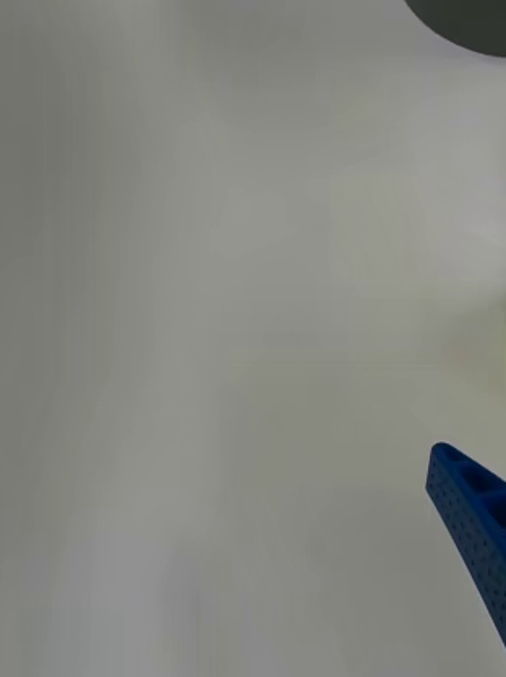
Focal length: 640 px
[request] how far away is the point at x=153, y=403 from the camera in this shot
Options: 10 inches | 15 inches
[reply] 15 inches
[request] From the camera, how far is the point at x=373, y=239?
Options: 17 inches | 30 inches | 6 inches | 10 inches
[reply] 17 inches
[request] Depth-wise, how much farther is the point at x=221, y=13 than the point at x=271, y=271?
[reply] 3 inches.
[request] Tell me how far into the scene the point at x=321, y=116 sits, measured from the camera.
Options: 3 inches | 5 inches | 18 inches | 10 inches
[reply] 18 inches
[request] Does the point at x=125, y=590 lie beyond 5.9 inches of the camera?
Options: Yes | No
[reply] Yes
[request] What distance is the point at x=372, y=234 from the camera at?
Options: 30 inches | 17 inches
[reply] 17 inches
